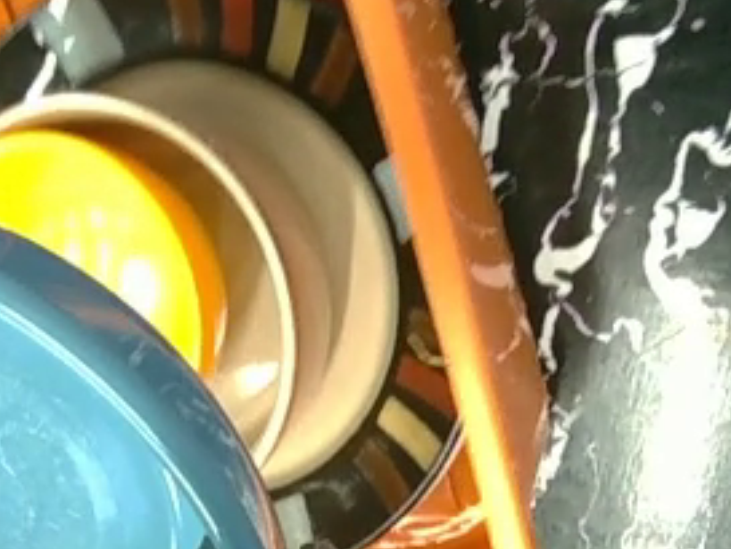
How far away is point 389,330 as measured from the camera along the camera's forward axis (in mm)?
359

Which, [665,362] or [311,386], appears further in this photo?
[665,362]

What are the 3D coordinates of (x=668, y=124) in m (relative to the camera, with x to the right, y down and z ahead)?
(0.106, -0.051, 0.389)

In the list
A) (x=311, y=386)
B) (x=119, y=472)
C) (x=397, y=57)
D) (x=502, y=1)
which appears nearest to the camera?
(x=119, y=472)

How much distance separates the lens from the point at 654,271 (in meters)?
0.400

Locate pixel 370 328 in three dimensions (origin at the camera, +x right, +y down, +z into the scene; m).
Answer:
(0.001, 0.019, 0.364)

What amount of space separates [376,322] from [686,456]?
140mm

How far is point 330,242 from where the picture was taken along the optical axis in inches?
14.49

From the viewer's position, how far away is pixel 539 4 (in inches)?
15.52

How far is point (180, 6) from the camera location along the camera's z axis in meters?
0.359

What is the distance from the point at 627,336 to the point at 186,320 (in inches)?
7.07

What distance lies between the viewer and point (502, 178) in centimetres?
41.0

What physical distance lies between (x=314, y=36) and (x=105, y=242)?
9.3cm

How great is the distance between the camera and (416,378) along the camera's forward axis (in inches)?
13.99

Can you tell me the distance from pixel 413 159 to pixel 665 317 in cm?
19.2

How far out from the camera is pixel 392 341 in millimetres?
360

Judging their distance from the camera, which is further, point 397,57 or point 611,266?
point 611,266

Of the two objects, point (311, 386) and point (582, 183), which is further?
point (582, 183)

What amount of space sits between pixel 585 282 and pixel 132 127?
0.183 m

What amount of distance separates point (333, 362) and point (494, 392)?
124 millimetres

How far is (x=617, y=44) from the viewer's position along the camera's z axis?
389 mm

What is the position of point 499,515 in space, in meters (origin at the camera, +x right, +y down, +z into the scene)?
(0.032, 0.059, 0.253)

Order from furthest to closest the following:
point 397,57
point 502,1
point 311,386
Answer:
point 502,1, point 311,386, point 397,57
